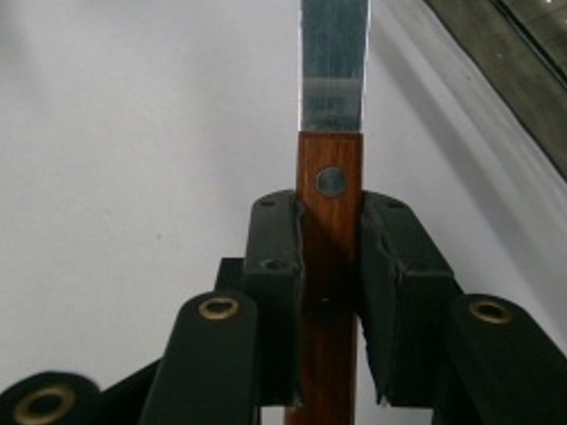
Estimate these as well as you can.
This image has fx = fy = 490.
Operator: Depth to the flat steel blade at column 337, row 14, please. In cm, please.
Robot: The depth is 8.0cm.
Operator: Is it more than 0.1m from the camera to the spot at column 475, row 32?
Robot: yes
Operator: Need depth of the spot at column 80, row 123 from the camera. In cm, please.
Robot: About 18.9cm.
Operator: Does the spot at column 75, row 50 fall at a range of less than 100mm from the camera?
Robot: no
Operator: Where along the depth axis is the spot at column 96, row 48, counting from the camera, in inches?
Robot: Estimated at 7.9in.
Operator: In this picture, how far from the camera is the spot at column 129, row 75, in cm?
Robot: I'd say 19.4cm.
